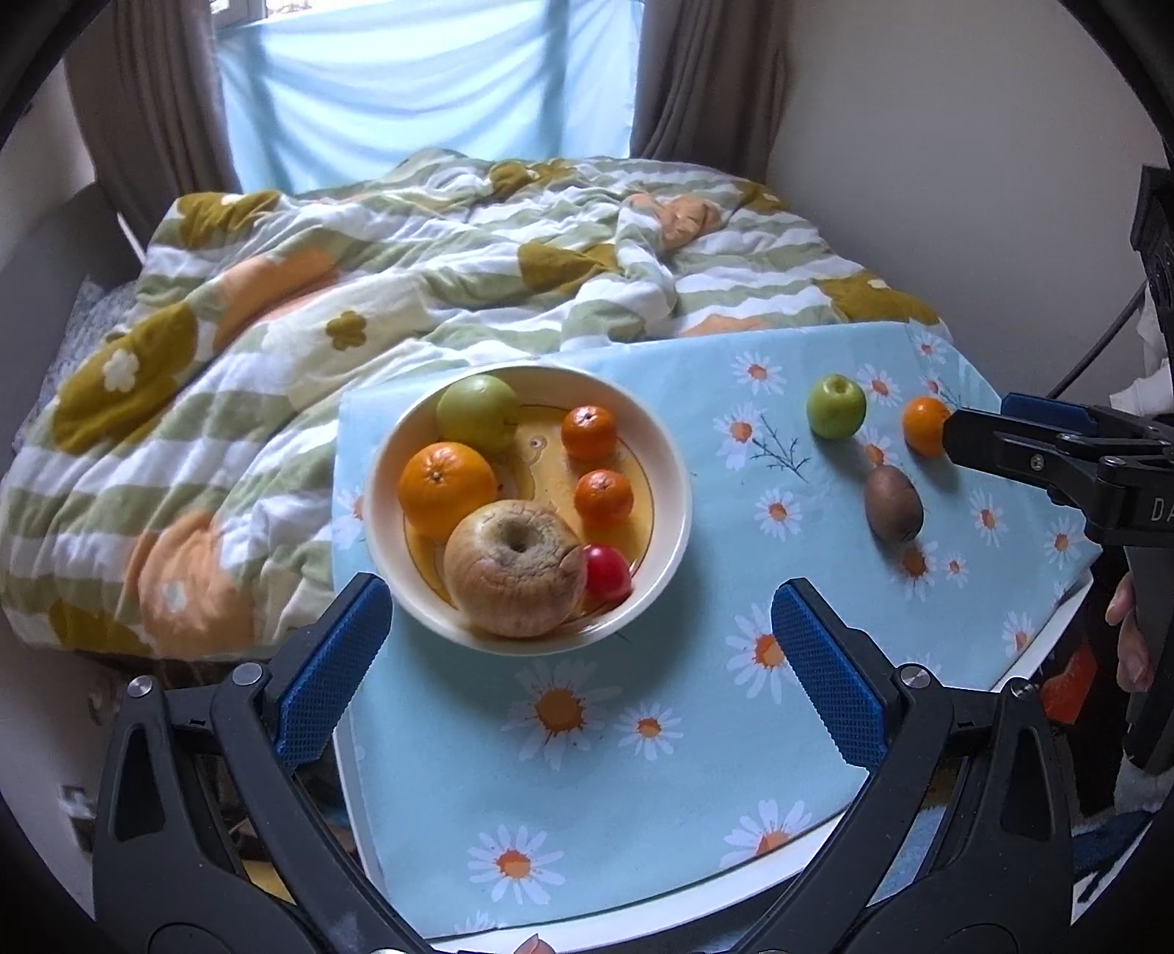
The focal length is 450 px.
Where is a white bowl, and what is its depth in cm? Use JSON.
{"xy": [548, 385], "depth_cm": 32.5}
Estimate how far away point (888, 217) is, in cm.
83.7
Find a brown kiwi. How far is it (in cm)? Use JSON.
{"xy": [894, 511], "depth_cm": 27.3}
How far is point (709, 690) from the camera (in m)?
0.231
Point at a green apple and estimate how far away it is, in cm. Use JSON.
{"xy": [478, 405], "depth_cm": 27.7}
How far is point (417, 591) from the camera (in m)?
0.233
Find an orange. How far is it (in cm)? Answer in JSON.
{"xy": [446, 481], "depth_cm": 24.0}
